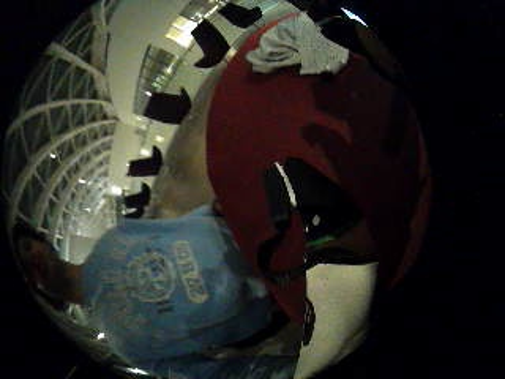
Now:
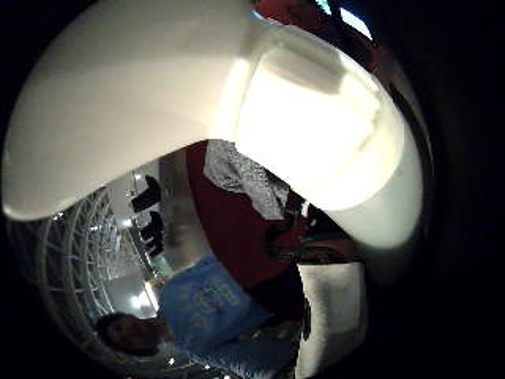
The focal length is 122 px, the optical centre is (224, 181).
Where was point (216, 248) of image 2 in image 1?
[215, 171]
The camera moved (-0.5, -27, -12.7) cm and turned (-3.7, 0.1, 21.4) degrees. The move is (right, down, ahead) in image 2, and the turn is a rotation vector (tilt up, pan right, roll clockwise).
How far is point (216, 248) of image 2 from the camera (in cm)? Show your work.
In image 1: (215, 171)
Lens distortion: too large to triangulate
Estimated depth ~ 39.6 cm
